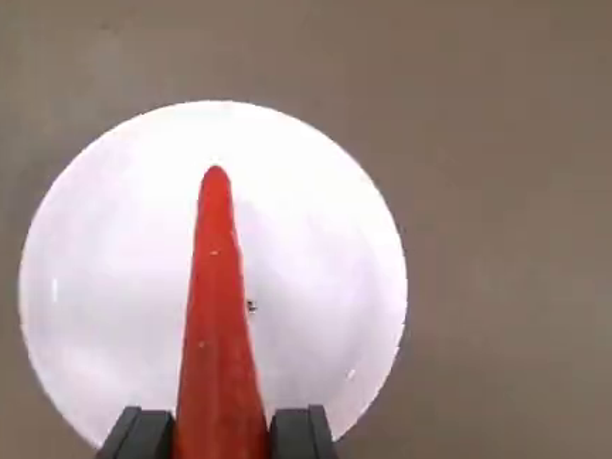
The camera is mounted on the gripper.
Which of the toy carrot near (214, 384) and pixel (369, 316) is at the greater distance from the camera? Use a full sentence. Ranking the toy carrot near (214, 384) and pixel (369, 316) by depth, the farther comes out as pixel (369, 316).
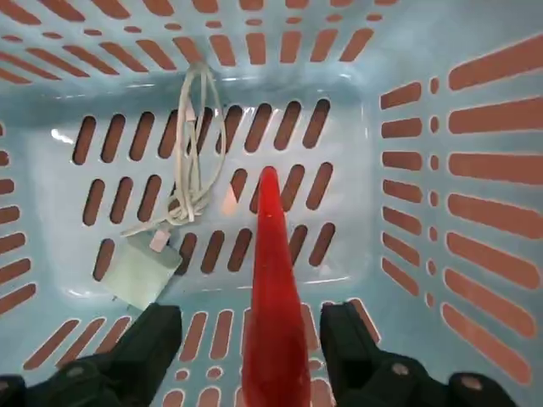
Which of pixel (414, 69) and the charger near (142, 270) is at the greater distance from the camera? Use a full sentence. Ranking pixel (414, 69) and the charger near (142, 270) by depth, the farther comes out as the charger near (142, 270).
